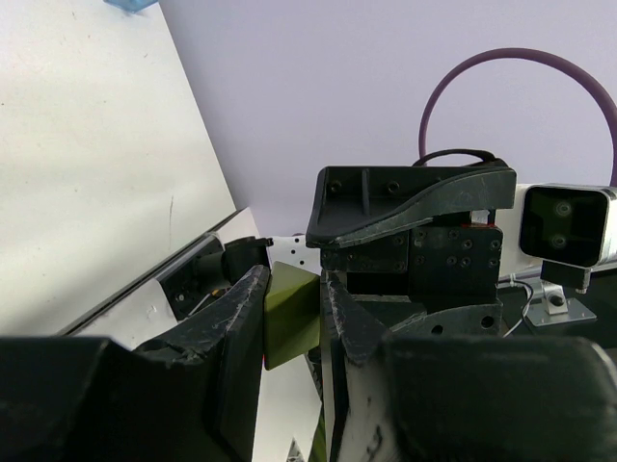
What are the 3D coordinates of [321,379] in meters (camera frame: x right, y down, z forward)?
(0.037, 0.420, 1.091)

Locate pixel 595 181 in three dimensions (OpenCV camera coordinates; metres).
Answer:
(0.569, -0.106, 0.743)

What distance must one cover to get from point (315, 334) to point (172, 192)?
56.9 centimetres

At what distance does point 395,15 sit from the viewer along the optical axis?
71.5 cm

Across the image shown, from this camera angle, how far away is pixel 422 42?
72.1 cm

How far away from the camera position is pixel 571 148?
732 mm

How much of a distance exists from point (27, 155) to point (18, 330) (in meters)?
0.189

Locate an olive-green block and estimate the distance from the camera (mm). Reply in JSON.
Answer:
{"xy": [290, 319], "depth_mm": 138}

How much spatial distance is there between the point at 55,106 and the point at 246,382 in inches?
19.95

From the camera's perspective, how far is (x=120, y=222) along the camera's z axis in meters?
0.522

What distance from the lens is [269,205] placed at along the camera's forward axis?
0.893 meters

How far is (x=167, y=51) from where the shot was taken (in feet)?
2.422

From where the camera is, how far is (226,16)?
0.773 metres

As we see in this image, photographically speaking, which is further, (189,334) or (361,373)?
(189,334)

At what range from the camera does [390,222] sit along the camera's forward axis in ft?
0.511

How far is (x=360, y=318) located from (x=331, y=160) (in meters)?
0.761

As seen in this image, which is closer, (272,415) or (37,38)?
(37,38)
